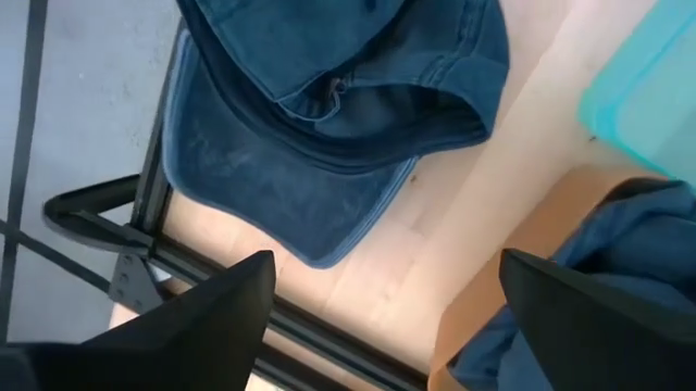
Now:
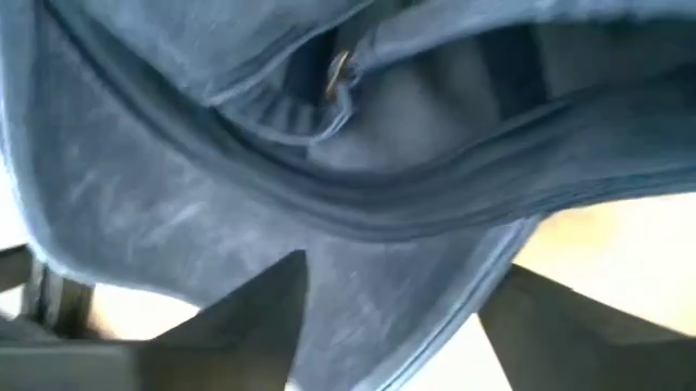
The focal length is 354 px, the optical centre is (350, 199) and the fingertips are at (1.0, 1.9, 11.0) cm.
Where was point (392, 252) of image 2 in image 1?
[358, 179]
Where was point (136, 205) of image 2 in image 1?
[217, 153]
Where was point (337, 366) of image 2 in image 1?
[329, 239]
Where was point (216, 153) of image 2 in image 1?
[266, 125]
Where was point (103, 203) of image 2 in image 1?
[202, 151]
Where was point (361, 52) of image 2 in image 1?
[347, 79]
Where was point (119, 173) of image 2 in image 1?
[212, 134]
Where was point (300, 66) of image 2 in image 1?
[315, 84]
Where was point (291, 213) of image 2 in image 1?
[304, 159]
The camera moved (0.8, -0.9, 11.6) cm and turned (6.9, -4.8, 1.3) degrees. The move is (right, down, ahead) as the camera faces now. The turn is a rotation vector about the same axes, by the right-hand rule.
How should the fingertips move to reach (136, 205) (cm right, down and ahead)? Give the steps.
In image 1: (217, 153)
Lens distortion: small
Corrected for the turn = (217, 153) rotated by (-6.9, 4.8, -1.3) degrees = (250, 199)
Parallax in x = 250 - 136 = 114 px
Pixels from centre = 250 - 350 = -100 px
Depth = (focal length * move right - pixels from centre * move ahead) / parallax = (354 * 0.8 - (-100) * 11.6) / 114 = (283.2 - (-1160)) / 114 = 1443.2 / 114 = 12.7 cm
Right of the camera = (x - centre x) * depth / focal length = (136 - 350) * 12.7 / 354 = -7.7 cm
Down from the camera = (y - centre y) * depth / focal length = (205 - 199) * 12.7 / 354 = 0.2 cm
From the fingertips = (right, down, depth) - fingertips = (-7.7, 0.2, 12.7) - (1.0, 1.9, 11.0) = (-8.7, -1.7, 1.7) cm
Between the fingers? no
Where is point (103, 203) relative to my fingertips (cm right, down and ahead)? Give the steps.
In image 1: (202, 151)
Lens distortion: small
Corrected for the turn = (202, 151) rotated by (-6.9, 4.8, -1.3) degrees = (236, 198)
Parallax in x = 236 - 103 = 133 px
Pixels from centre = 236 - 350 = -114 px
Depth = (focal length * move right - pixels from centre * move ahead) / parallax = (354 * 0.8 - (-114) * 11.6) / 133 = (283.2 - (-1322.4)) / 133 = 1605.6 / 133 = 12.1 cm
Right of the camera = (x - centre x) * depth / focal length = (103 - 350) * 12.1 / 354 = -8.4 cm
Down from the camera = (y - centre y) * depth / focal length = (203 - 199) * 12.1 / 354 = 0.1 cm
From the fingertips = (right, down, depth) - fingertips = (-8.4, 0.1, 12.1) - (1.0, 1.9, 11.0) = (-9.4, -1.8, 1.1) cm
Between the fingers? no
